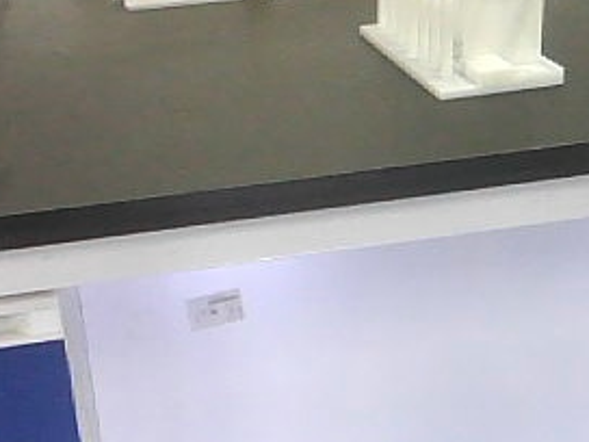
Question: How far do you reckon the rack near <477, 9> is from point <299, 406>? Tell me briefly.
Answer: A straight line from the rack near <477, 9> to point <299, 406> would be 0.538 m long.

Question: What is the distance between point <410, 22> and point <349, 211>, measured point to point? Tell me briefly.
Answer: Measured point to point, point <410, 22> and point <349, 211> are 0.273 m apart.

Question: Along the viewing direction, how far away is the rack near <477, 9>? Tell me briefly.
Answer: The rack near <477, 9> has a depth from the camera of 0.827 m.

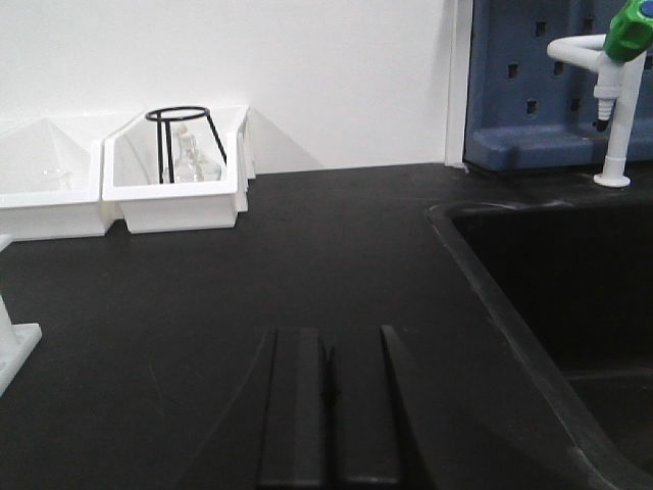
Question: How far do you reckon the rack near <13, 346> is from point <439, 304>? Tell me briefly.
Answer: A straight line from the rack near <13, 346> to point <439, 304> would be 0.352 m long.

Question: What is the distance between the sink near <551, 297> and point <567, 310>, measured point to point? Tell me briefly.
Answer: Measured point to point, the sink near <551, 297> and point <567, 310> are 0.035 m apart.

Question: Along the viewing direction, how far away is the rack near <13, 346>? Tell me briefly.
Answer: The rack near <13, 346> has a depth from the camera of 0.399 m.

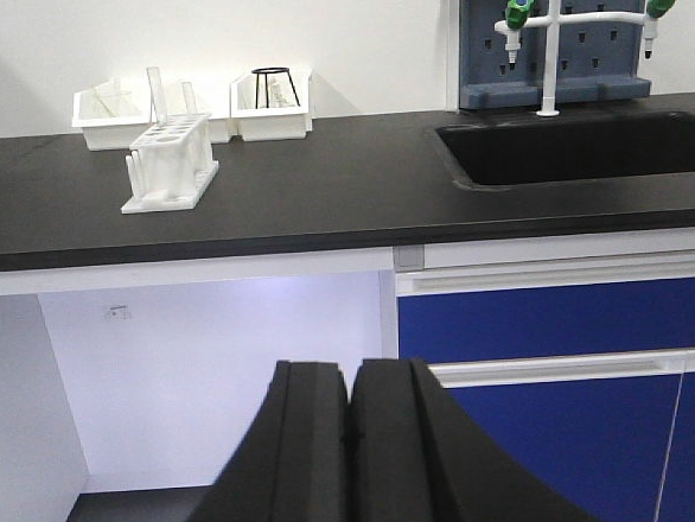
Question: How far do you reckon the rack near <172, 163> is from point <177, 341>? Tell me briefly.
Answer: A straight line from the rack near <172, 163> to point <177, 341> would be 0.486 m long.

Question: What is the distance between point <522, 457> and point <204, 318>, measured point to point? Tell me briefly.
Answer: Measured point to point, point <522, 457> and point <204, 318> are 0.650 m apart.

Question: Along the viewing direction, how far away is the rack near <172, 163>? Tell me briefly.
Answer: The rack near <172, 163> has a depth from the camera of 0.833 m.

